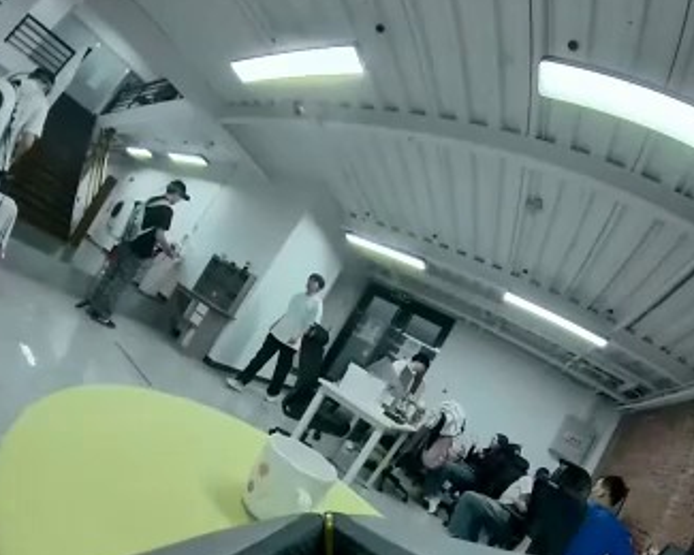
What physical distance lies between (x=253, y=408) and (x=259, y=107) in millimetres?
3451

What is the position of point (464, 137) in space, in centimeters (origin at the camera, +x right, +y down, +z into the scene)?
(90.1, -110.4, 247.4)

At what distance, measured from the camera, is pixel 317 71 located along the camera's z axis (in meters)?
2.232

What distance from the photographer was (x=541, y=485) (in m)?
1.715

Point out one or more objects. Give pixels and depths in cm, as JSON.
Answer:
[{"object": "cup", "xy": [285, 477], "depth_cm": 31.4}]

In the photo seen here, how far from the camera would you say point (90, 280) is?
11.831 ft

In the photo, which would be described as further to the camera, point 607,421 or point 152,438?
point 607,421

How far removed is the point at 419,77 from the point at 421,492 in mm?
4135

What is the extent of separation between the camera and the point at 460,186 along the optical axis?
10.849ft

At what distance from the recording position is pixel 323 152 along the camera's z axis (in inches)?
159.18

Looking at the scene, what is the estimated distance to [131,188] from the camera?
5644mm

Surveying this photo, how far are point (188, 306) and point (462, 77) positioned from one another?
154.48 inches

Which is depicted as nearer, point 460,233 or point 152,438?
point 152,438

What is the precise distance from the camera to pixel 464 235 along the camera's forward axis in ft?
13.228

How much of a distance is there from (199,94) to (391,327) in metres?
4.117

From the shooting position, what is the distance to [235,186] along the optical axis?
509.8cm

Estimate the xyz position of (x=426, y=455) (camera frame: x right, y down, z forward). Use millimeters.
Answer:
(880, 1855, 3048)

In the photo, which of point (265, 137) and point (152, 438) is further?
point (265, 137)
